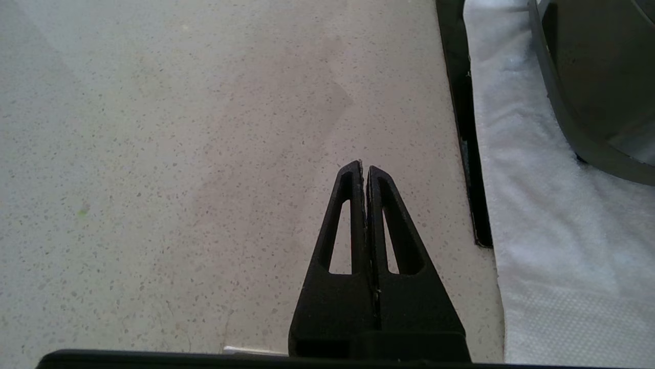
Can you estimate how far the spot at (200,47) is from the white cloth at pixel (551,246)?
17.3 in

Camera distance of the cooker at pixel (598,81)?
11.5 in

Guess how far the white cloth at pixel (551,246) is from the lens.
12.0 in

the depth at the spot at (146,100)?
14.2 in

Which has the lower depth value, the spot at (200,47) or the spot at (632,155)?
the spot at (632,155)

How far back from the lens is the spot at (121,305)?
10.1 in

